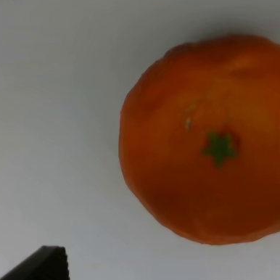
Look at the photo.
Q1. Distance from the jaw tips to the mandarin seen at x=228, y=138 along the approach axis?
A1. 0.8 in

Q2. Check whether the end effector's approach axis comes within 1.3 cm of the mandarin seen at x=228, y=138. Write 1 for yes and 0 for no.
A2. 0

